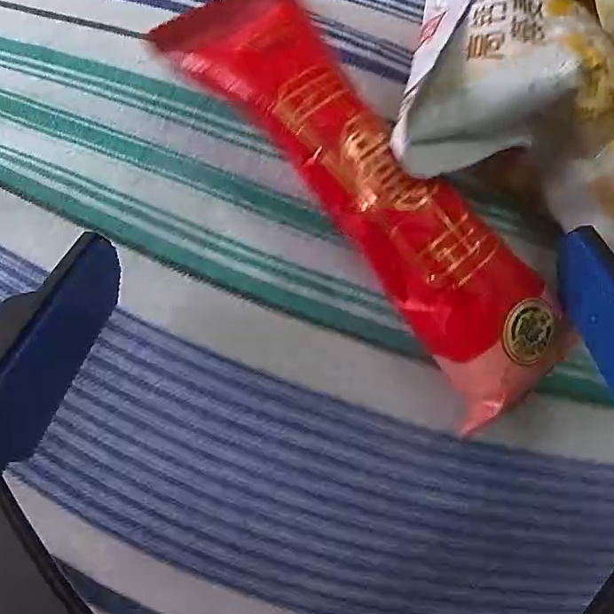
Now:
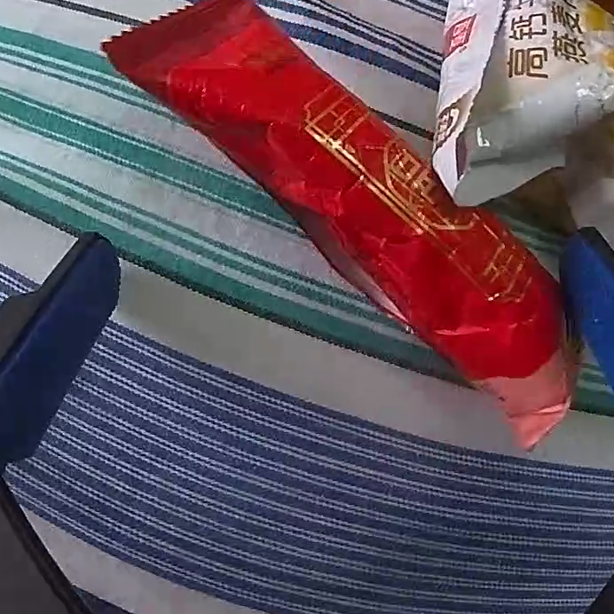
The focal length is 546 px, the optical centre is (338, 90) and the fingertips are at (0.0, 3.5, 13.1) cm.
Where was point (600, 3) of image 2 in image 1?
out of view
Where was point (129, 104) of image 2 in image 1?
[127, 105]
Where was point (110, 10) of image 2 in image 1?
[114, 24]
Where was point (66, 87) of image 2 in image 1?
[72, 92]
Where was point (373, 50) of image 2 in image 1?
[354, 52]
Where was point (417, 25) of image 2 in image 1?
[399, 30]
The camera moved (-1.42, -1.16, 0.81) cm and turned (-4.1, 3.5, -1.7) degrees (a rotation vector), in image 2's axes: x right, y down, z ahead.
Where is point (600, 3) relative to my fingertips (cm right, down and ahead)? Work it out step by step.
In image 1: out of view, so can't triangulate
Depth ~ 13.6 cm
Right of the camera ~ 7.2 cm
Down from the camera ~ -2.4 cm
Offset = (right, down, depth) - fingertips = (7.2, -2.4, 13.6) - (0.0, 3.5, 13.1) = (7.2, -5.9, 0.5) cm
Between the fingers? no
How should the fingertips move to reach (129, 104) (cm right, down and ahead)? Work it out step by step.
In image 1: (127, 105)
Lens distortion: small
With the camera's turn undone = (127, 105) rotated by (4.1, -3.5, 1.7) degrees = (88, 59)
Disparity in y = 59 - 104 = -45 px
Pixels from centre = 59 - 90 = -31 px
Depth = (focal length * move down - pixels from centre * move ahead) / disparity = (546 * (-1.16) - (-31) * 0.81) / (-45) = (-633.36 - (-25.11)) / (-45) = -608.25 / (-45) = 13.5 cm
Right of the camera ~ -5.5 cm
Down from the camera ~ 0.4 cm
Offset = (right, down, depth) - fingertips = (-5.5, 0.4, 13.5) - (0.0, 3.5, 13.1) = (-5.5, -3.1, 0.4) cm
Between the fingers? no
